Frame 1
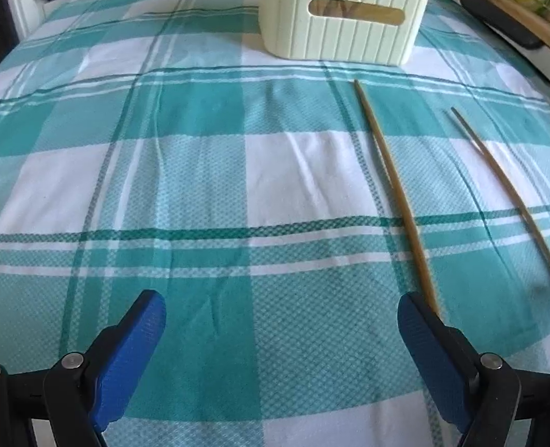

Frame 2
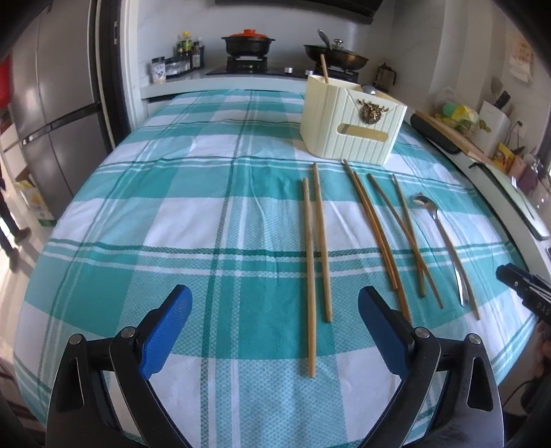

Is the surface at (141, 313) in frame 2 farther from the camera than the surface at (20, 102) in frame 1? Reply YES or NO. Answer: NO
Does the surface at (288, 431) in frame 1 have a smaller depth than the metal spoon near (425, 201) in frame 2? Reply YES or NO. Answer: YES
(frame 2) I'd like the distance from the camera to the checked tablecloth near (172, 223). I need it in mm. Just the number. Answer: 209
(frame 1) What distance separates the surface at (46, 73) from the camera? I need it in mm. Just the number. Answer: 259
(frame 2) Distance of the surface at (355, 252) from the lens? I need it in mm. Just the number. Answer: 203
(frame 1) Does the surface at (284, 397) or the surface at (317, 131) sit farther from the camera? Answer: surface at (317, 131)
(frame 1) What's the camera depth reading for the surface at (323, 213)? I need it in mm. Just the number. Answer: 179
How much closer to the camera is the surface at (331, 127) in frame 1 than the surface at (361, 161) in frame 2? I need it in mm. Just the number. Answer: 116
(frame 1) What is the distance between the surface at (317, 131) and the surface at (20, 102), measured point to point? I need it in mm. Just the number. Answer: 294
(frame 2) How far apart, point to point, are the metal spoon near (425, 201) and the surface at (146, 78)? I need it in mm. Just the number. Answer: 971
